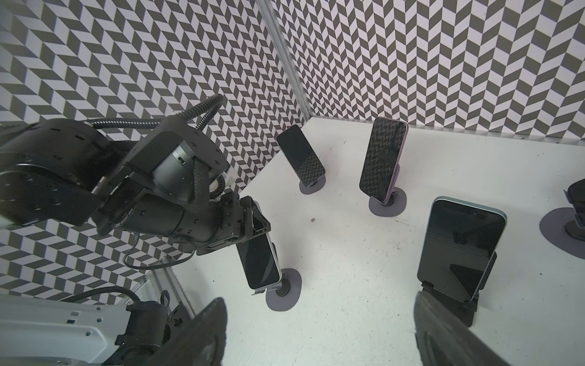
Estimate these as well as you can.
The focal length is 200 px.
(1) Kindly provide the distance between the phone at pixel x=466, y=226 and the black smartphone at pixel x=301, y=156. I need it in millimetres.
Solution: Looks like 387 millimetres.
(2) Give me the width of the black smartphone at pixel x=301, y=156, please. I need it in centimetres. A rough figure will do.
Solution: My estimate is 7 centimetres.
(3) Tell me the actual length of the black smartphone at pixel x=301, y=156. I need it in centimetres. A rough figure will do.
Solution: 15 centimetres.
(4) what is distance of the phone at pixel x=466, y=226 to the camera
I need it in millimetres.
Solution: 238 millimetres, roughly.
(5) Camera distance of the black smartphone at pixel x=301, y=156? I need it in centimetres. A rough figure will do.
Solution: That's 54 centimetres.
